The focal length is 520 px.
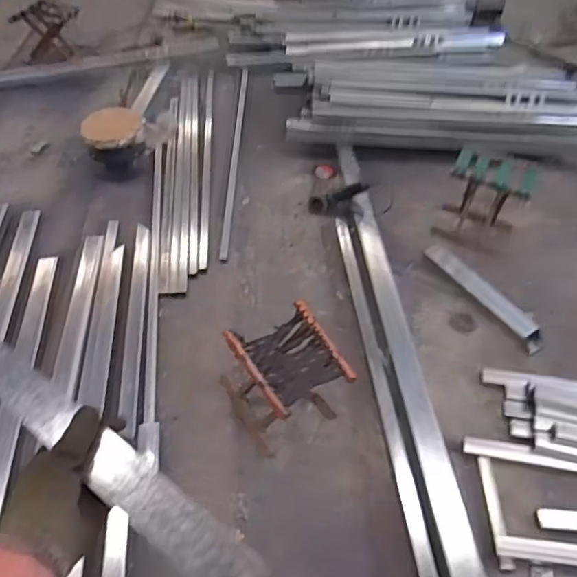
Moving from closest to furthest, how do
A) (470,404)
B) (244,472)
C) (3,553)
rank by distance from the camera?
(3,553)
(244,472)
(470,404)

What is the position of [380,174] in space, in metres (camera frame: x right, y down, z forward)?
(0.426, -0.528, 2.424)

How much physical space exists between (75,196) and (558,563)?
2.014 m

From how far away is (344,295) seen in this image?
1.855 m

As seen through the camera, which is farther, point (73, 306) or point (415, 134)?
point (415, 134)

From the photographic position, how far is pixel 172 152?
231.4 centimetres

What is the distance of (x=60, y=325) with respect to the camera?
167.0 cm

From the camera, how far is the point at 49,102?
2490mm

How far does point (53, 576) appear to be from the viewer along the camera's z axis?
0.438m

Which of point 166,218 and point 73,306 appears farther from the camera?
point 166,218

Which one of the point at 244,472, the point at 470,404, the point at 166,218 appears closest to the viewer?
the point at 244,472

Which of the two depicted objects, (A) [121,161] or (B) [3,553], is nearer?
(B) [3,553]

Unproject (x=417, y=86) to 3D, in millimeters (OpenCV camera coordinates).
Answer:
(638, -997, 2571)

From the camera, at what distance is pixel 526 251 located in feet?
6.888

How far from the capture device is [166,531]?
1.476 feet

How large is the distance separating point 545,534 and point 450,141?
160.6 centimetres

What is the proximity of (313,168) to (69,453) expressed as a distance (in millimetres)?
2048

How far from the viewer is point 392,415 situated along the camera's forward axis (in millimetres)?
1504

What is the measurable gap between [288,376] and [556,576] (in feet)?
2.692

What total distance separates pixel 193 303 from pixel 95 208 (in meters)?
0.617

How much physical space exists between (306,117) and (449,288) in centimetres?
103.3

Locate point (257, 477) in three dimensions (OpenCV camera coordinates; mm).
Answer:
(-83, 513, 1415)

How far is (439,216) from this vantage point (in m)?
2.179
